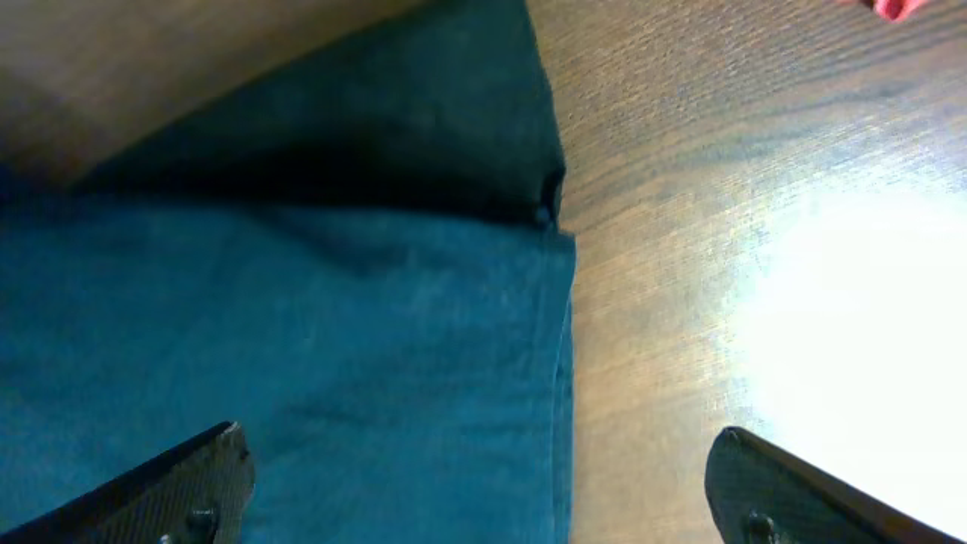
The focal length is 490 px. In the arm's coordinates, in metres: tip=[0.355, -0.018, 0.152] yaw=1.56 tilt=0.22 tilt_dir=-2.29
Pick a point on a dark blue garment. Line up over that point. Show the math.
Dark blue garment: at (357, 330)
Spot straight below the gripper: (533, 254)
Gap right in the picture ≈ -0.094 m
Gap up in the picture ≈ -0.046 m
Picture right, in the arm's axes = (cos(yaw), sin(yaw)) = (cos(1.56), sin(1.56)) = (0.011, 1.000)
Picture up, in the arm's axes = (-sin(yaw), cos(yaw)) = (-1.000, 0.011)
Move = gap right × picture right + gap up × picture up = -0.094 × (0.011, 1.000) + (-0.046) × (-1.000, 0.011) = (0.045, -0.095) m
Goal = tip + move = (0.355, -0.018) + (0.045, -0.095) = (0.400, -0.113) m
Distance to move = √(0.045² + (-0.095)²) = 0.105 m
Lined up to begin with (within 0.02 m)? 0.105 ≥ 0.02, so no
